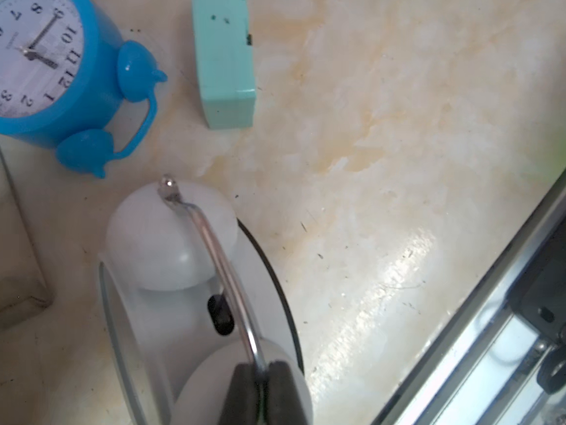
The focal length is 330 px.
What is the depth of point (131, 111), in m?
0.239
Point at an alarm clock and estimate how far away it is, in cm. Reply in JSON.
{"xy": [40, 68], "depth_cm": 21.6}
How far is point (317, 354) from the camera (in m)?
0.222
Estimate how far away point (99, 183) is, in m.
0.236
